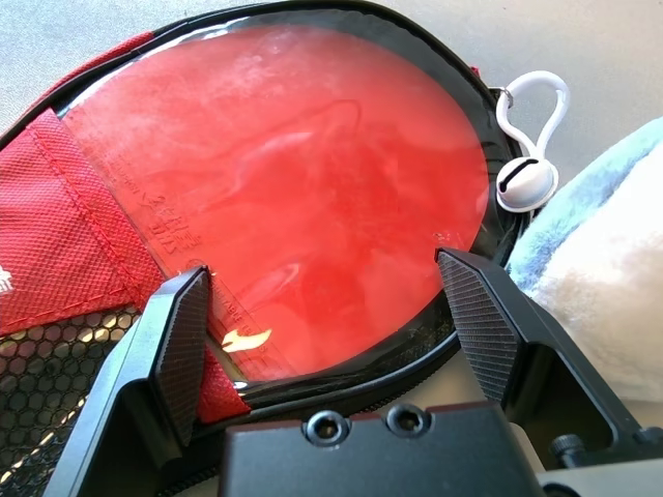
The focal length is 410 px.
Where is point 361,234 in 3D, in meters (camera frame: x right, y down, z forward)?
(0.012, -0.005, 0.141)

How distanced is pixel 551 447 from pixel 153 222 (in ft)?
0.398

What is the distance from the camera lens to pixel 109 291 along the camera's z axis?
128mm

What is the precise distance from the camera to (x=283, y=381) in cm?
11.6

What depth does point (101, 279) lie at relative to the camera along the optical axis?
0.422 ft

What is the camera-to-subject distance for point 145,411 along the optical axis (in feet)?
0.252

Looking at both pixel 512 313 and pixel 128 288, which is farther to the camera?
pixel 128 288

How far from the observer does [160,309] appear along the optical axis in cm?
9.4

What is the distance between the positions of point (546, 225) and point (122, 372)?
14.1 centimetres

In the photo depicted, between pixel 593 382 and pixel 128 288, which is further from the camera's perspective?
pixel 128 288

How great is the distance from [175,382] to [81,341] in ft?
0.185

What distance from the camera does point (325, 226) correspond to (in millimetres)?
140

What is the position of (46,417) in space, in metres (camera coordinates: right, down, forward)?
(-0.080, 0.049, 0.116)

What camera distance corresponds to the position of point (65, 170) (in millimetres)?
140

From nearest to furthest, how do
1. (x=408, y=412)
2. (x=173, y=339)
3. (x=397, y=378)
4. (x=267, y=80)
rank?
1. (x=408, y=412)
2. (x=173, y=339)
3. (x=397, y=378)
4. (x=267, y=80)

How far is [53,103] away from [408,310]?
152 millimetres

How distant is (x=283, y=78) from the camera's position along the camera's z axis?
0.168 metres

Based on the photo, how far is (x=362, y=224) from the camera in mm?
143

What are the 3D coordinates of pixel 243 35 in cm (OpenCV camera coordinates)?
(-3.4, -9.1, 17.2)

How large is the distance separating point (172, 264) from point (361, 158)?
78 millimetres

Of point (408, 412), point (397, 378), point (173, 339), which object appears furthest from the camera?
point (397, 378)

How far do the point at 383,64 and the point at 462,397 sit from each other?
0.457 ft

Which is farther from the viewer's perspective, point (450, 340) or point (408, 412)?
point (450, 340)
